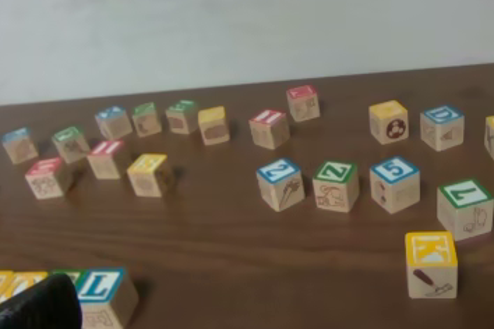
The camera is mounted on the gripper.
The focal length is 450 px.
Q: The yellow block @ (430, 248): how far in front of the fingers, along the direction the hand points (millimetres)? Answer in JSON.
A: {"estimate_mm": 165}
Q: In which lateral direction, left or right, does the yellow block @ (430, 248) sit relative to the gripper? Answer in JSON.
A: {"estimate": "right"}
